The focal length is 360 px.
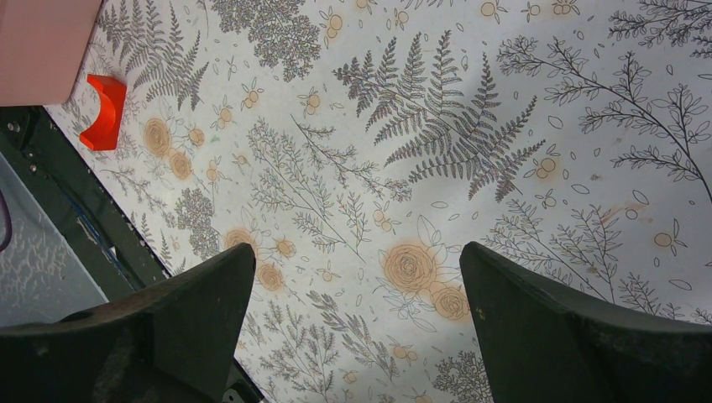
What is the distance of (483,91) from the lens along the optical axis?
0.24 m

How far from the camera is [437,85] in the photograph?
25.1 cm

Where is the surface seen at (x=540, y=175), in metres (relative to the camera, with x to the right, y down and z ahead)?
(0.118, -0.020, 0.236)

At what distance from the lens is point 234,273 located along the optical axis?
126 mm

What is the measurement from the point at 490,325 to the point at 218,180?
0.30m

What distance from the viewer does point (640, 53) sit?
202 mm

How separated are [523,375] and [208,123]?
0.33 m

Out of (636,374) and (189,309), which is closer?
(636,374)

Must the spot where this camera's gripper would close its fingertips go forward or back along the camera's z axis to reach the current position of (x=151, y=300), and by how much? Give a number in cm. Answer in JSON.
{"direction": "back", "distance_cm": 6.4}

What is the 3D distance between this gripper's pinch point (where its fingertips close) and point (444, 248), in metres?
0.14

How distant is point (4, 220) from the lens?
523 millimetres

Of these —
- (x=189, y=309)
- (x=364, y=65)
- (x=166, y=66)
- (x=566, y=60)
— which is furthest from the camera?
(x=166, y=66)

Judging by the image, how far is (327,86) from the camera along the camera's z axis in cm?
28.4

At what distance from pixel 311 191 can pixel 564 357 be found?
255mm

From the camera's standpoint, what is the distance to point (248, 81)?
0.31m

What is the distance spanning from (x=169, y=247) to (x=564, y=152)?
392 millimetres

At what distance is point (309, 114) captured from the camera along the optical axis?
296 millimetres

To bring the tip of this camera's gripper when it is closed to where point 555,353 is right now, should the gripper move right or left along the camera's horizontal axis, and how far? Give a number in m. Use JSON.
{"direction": "right", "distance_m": 0.043}

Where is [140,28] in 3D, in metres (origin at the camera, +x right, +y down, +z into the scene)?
(-0.215, -0.174, 0.352)

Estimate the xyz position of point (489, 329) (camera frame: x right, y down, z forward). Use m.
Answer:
(0.042, 0.040, 0.117)

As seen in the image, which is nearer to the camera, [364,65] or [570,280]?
[570,280]

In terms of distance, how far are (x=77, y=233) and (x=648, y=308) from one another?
1.968 ft

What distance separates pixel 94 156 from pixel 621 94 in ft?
1.68

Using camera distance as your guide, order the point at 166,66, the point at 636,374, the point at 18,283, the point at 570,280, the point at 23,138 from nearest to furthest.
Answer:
the point at 636,374, the point at 570,280, the point at 166,66, the point at 23,138, the point at 18,283

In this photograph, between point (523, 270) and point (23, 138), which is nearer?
point (523, 270)

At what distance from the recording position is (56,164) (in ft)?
1.50

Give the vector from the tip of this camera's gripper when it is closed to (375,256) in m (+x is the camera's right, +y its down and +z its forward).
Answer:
(0.014, 0.023, 0.149)
